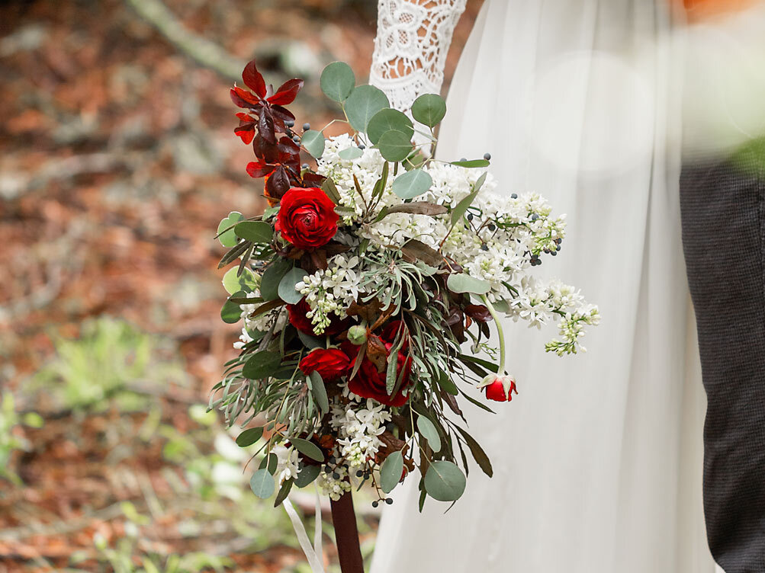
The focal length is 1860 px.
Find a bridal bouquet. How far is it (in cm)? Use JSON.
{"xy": [374, 295], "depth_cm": 168.6}
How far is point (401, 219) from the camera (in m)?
1.700
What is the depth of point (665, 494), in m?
2.020
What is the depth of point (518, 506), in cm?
201.3
